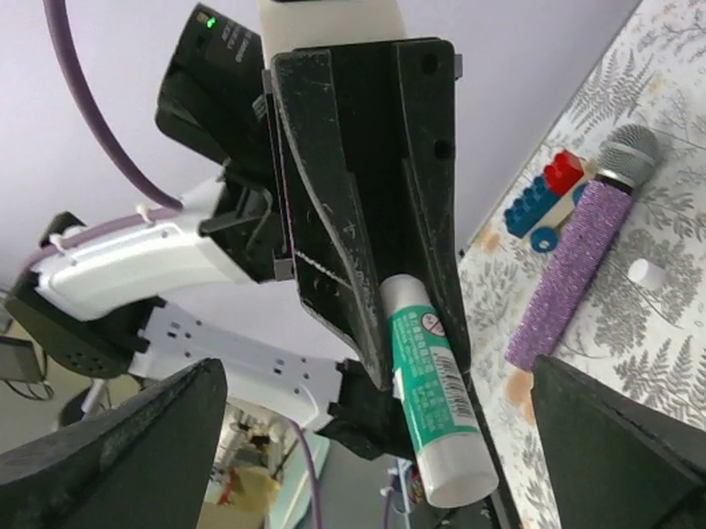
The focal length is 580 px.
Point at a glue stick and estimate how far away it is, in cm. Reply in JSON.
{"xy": [455, 464], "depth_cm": 14.7}
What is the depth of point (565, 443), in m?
0.120
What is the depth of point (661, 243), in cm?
47.2
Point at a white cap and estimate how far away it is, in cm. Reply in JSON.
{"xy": [646, 274], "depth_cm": 44.7}
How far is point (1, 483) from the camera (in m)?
0.067
